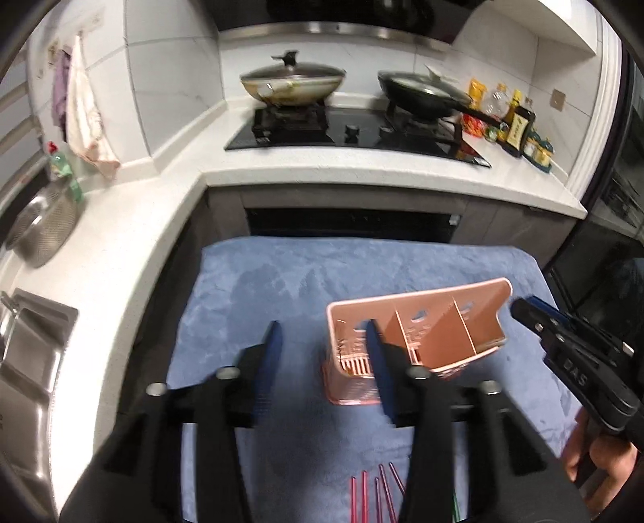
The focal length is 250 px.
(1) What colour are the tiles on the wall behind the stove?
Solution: White or pale grey
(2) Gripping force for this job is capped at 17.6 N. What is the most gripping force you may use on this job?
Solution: I may use at most 17.6 N of gripping force.
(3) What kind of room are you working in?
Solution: I'm working in a kitchen.
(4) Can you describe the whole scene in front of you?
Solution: I see a kitchen with a white counter, a sink at the left and a black stove holding two lidded pans. In front of it is a surface covered in blue cloth, with a pink divided holder and several thin sticks on it. Dark gripper parts show in the foreground, and someone's hand is at the lower right.
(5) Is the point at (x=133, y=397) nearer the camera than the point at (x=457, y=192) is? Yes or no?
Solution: Yes.
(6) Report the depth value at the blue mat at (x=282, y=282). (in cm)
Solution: 37.1
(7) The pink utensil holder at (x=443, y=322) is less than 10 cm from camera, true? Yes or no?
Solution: No.
